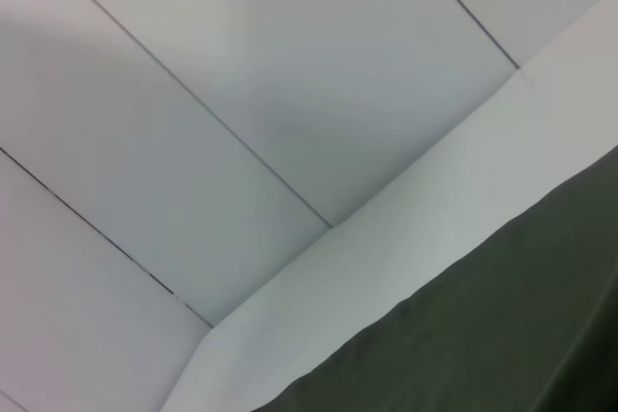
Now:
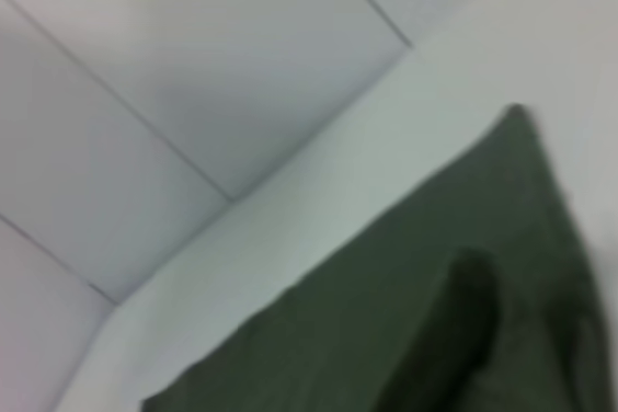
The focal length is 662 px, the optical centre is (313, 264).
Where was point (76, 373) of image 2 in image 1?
[171, 392]
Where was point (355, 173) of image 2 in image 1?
[468, 190]
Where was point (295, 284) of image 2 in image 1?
[409, 298]
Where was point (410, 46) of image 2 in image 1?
[519, 68]
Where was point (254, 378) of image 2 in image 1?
[371, 390]
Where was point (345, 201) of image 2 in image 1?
[459, 216]
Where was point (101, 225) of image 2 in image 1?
[201, 248]
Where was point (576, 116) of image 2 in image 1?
out of view
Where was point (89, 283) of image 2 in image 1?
[186, 305]
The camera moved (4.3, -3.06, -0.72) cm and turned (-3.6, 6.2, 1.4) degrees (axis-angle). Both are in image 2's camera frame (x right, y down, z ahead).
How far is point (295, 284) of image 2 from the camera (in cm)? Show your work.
In image 1: (409, 298)
Lens distortion: small
Without the rotation = (409, 298) rotated by (3.6, -6.2, -1.4) degrees = (337, 255)
Shift in x = 337 − 295 = 42 px
Pixels from centre = 337 − 313 = 24 px
Depth = (focal length × move right − pixels from centre × move ahead) ÷ shift = (662 × 4.3 − 24 × (-0.72)) ÷ 42 = (2846.6 − (-17.28)) ÷ 42 = 2863.88 ÷ 42 = 68.2 cm
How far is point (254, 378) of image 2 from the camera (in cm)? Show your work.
In image 1: (371, 390)
Lens distortion: small
Without the rotation = (371, 390) rotated by (3.6, -6.2, -1.4) degrees = (301, 346)
Shift in x = 301 − 254 = 47 px
Pixels from centre = 301 − 313 = -12 px
Depth = (focal length × move right − pixels from centre × move ahead) ÷ shift = (662 × 4.3 − (-12) × (-0.72)) ÷ 47 = (2846.6 − 8.64) ÷ 47 = 2837.96 ÷ 47 = 60.4 cm
